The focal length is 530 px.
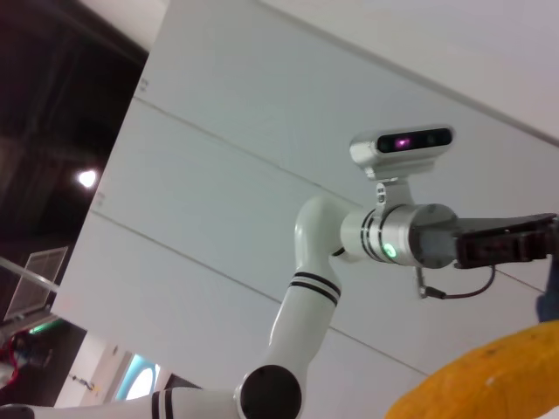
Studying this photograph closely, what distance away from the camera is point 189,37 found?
1372mm

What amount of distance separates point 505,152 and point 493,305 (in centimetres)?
38.2

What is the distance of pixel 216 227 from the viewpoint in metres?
1.41

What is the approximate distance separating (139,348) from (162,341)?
0.231ft

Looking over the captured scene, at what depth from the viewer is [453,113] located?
128.9cm

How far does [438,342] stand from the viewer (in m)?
1.36

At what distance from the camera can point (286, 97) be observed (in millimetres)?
1345

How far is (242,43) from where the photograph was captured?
1.35 metres

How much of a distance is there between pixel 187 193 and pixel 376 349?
646 mm

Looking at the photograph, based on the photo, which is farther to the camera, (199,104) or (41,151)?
(41,151)

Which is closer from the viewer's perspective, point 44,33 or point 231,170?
point 231,170

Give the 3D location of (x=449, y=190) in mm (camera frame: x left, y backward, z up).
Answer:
(-406, -1317, 51)

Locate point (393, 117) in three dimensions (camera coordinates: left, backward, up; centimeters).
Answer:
(-26.7, -131.0, 23.2)

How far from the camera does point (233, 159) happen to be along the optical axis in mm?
1386

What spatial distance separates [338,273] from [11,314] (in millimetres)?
3183

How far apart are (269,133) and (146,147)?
13.22 inches

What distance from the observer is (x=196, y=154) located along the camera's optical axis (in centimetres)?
139.9

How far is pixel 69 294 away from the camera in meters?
1.46

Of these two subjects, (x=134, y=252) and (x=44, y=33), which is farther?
(x=44, y=33)

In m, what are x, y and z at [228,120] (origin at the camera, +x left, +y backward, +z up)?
(0.149, -1.378, 0.238)

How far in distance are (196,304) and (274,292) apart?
0.21m
